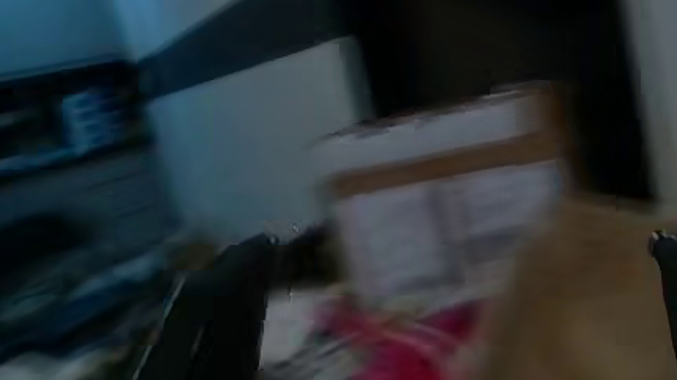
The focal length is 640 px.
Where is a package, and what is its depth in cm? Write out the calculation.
Location: (437, 192)
Opposite edges: (338, 232), (568, 175)
Span in pixels = √((568 - 338)² + (232 - 175)²) = 237 px
Actual span ≈ 22.1 cm
Distance from the camera = focal length · actual span / span in pixels = 640 · 22.1 / 237 = 59.7 cm
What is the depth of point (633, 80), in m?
0.86
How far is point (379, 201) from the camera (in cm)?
59.3
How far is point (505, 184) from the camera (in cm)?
55.4
